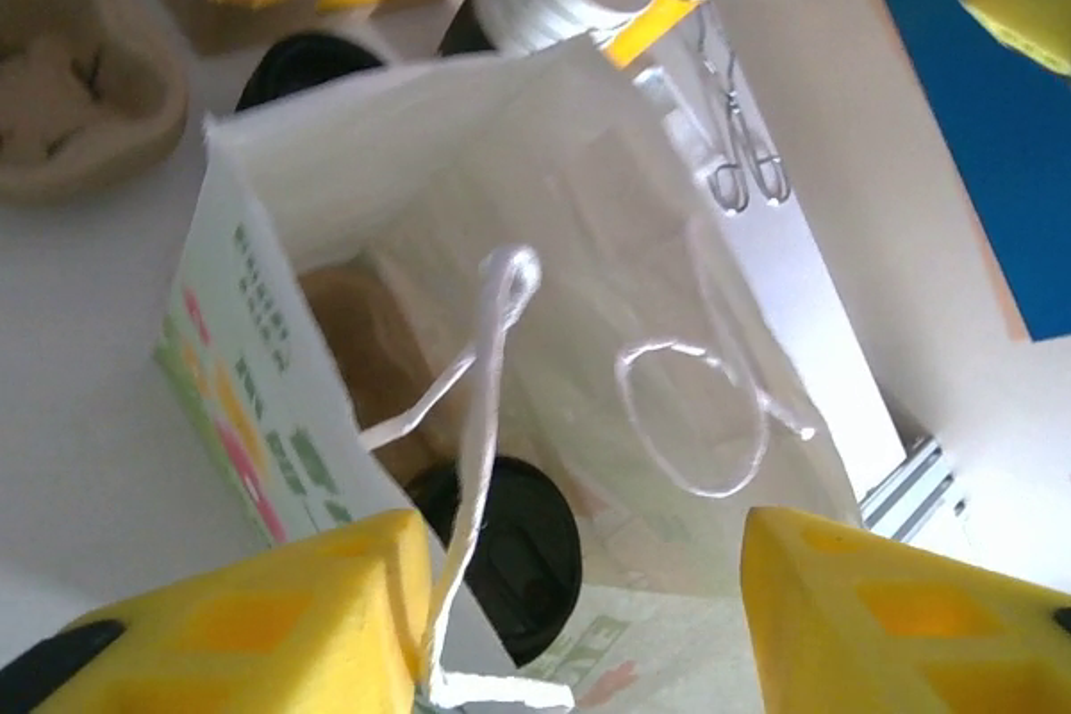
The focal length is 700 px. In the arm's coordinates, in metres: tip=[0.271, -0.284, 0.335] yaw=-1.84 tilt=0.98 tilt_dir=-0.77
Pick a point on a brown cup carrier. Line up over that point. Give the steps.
Brown cup carrier: pixel (93, 84)
Spot straight below the gripper: (206, 551)
Gap right in the picture ≈ -0.091 m
Gap up in the picture ≈ 0.213 m
Picture right, in the arm's axes = (cos(yaw), sin(yaw)) = (cos(-1.84), sin(-1.84)) = (-0.266, -0.964)
Picture up, in the arm's axes = (-sin(yaw), cos(yaw)) = (0.964, -0.266)
Move = gap right * picture right + gap up * picture up = -0.091 * (-0.266, -0.964) + 0.213 * (0.964, -0.266) = (0.230, 0.031) m
New position = tip + move = (0.271, -0.284) + (0.230, 0.031) = (0.501, -0.253) m
Distance to move = sqrt(0.230^2 + 0.031^2) = 0.232 m
Lined up already (within 0.02 m)? 0.232 >= 0.02, so no
